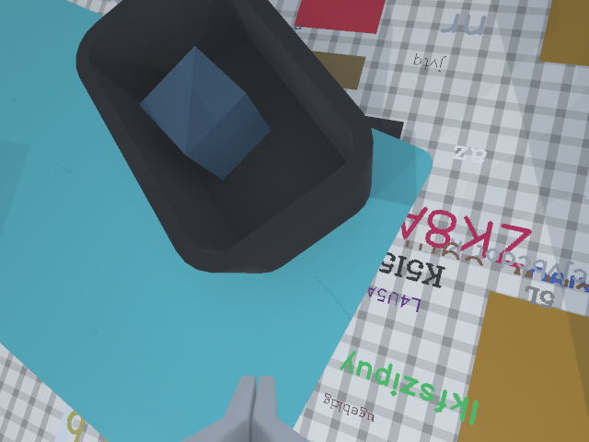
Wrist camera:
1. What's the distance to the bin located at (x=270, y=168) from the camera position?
0.167 m
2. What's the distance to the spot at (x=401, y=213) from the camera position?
0.153 m
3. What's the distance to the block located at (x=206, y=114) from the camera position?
0.138 m
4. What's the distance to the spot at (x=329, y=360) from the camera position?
0.150 m
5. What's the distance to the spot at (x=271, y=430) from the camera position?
0.078 m
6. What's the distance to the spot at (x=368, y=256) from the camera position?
0.153 m
